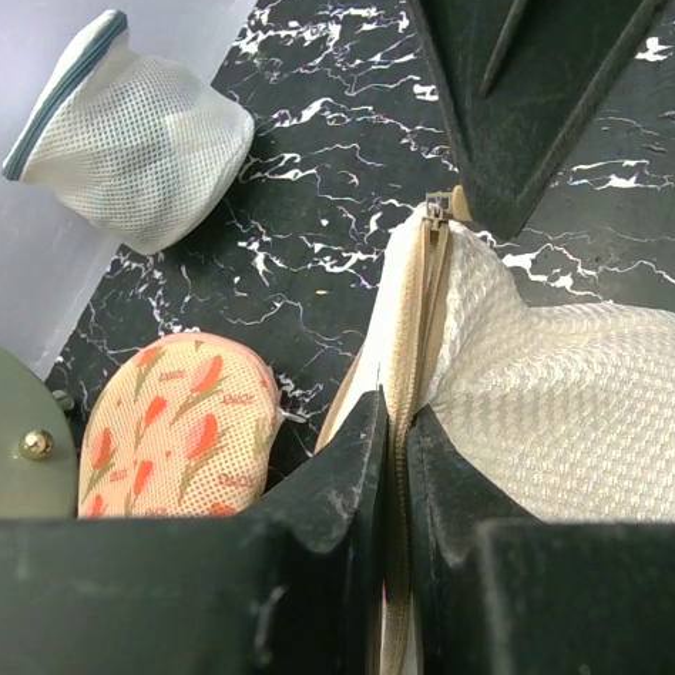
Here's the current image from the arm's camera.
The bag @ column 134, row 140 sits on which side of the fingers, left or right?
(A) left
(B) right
(A)
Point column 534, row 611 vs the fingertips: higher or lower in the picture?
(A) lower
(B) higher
(A)
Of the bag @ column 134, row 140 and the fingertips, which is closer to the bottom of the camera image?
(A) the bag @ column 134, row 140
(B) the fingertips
(B)
